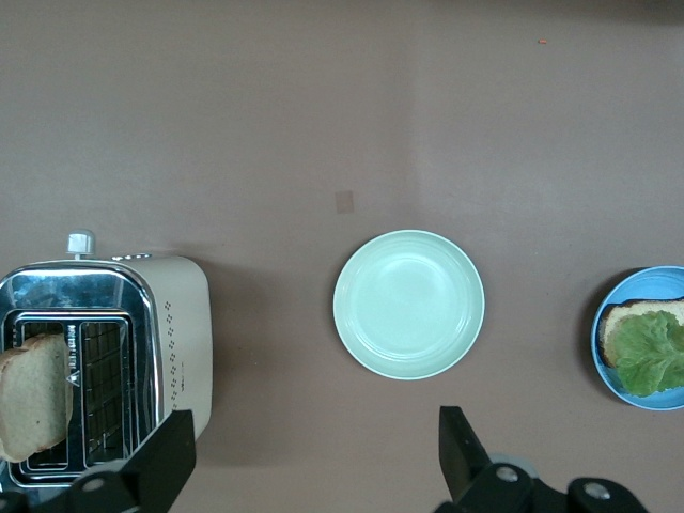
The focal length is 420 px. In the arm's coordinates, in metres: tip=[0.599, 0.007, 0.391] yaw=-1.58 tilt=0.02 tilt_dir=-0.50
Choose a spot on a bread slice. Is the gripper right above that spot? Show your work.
Bread slice: pixel (36, 395)
Spot straight below the gripper: (334, 289)
Offset right in the picture ~ -0.266 m
Offset up in the picture ~ -0.067 m
Picture right, in the arm's axes = (cos(yaw), sin(yaw)) = (cos(-1.58), sin(-1.58)) = (-0.009, -1.000)
Picture up, in the arm's axes = (-sin(yaw), cos(yaw)) = (1.000, -0.009)
Move = offset right * picture right + offset up * picture up = -0.266 * (-0.009, -1.000) + (-0.067) * (1.000, -0.009) = (-0.065, 0.267) m
Goal = tip + move = (0.599, 0.007) + (-0.065, 0.267) = (0.534, 0.274) m
Distance to move = sqrt((-0.065)**2 + 0.267**2) = 0.275 m
Lined up (within 0.02 m)? 0.275 >= 0.02, so no
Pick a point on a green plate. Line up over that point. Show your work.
Green plate: pixel (409, 294)
Spot straight below the gripper: (334, 289)
Offset right in the picture ~ 0.100 m
Offset up in the picture ~ -0.011 m
Picture right, in the arm's axes = (cos(yaw), sin(yaw)) = (cos(-1.58), sin(-1.58)) = (-0.009, -1.000)
Picture up, in the arm's axes = (-sin(yaw), cos(yaw)) = (1.000, -0.009)
Move = offset right * picture right + offset up * picture up = 0.100 * (-0.009, -1.000) + (-0.011) * (1.000, -0.009) = (-0.012, -0.100) m
Goal = tip + move = (0.599, 0.007) + (-0.012, -0.100) = (0.587, -0.093) m
Distance to move = sqrt((-0.012)**2 + (-0.100)**2) = 0.101 m
Already lined up (within 0.02 m)? 0.101 >= 0.02, so no
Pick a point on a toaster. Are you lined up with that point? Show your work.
Toaster: pixel (131, 315)
Spot straight below the gripper: (334, 289)
Offset right in the picture ~ -0.183 m
Offset up in the picture ~ 0.001 m
Picture right, in the arm's axes = (cos(yaw), sin(yaw)) = (cos(-1.58), sin(-1.58)) = (-0.009, -1.000)
Picture up, in the arm's axes = (-sin(yaw), cos(yaw)) = (1.000, -0.009)
Move = offset right * picture right + offset up * picture up = -0.183 * (-0.009, -1.000) + 0.001 * (1.000, -0.009) = (0.003, 0.183) m
Goal = tip + move = (0.599, 0.007) + (0.003, 0.183) = (0.602, 0.190) m
Distance to move = sqrt(0.003**2 + 0.183**2) = 0.183 m
Lined up (within 0.02 m)? 0.183 >= 0.02, so no
